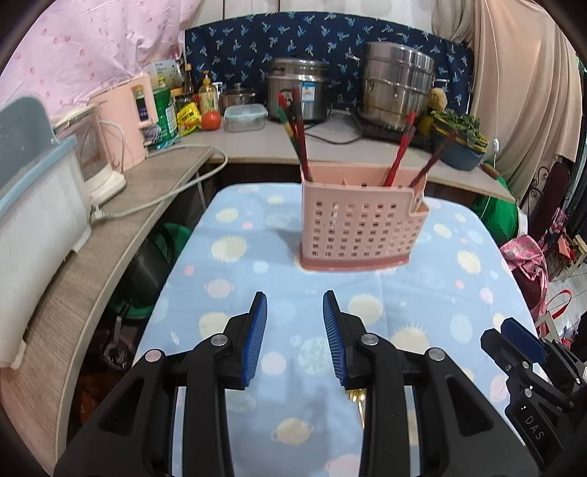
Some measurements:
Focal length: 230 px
How far would I have to move to get from the steel rice cooker at x=282, y=83 to the pink perforated plastic utensil caddy at x=358, y=229 in a straight line?
approximately 66.5 cm

I want to know how far the tall steel steamer pot at x=398, y=83 is from the gold glint at x=355, y=398.
approximately 80.5 cm

what is distance of the gold glint at x=355, y=398 to the camera
approximately 20.1 cm

